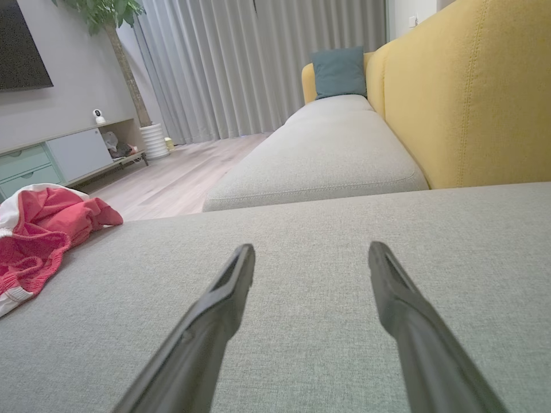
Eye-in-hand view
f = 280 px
estimated depth of the spot at pixel (270, 342): 0.7 ft.
less depth (the spot at pixel (67, 77) vs the spot at pixel (182, 115)): The spot at pixel (67, 77).
depth reading for the spot at pixel (224, 94): 12.7 ft.
